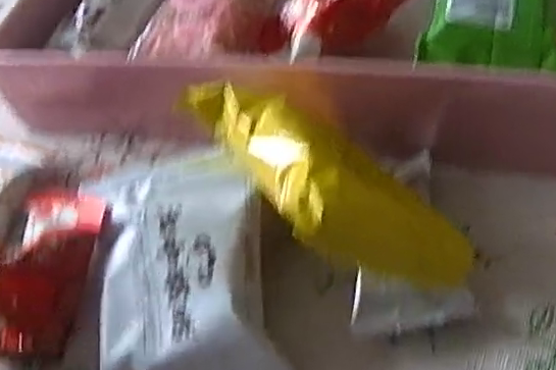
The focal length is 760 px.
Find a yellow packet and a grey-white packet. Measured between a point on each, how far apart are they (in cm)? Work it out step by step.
Yellow packet: at (334, 189), depth ≈ 17.5 cm
Grey-white packet: at (196, 296), depth ≈ 21.1 cm
Difference in the image plane ≈ 5.0 cm
Depth difference = 21.1 - 17.5 = 3.6 cm
Distance = √(difference in the image plane² + depth difference²) = √(5.0² + 3.6²) = 6.2 cm
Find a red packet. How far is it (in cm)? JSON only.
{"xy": [22, 280], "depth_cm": 22.0}
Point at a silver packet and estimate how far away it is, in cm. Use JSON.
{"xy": [410, 306], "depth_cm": 21.5}
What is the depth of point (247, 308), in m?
0.213
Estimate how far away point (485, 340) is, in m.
0.216
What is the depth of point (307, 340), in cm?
22.7
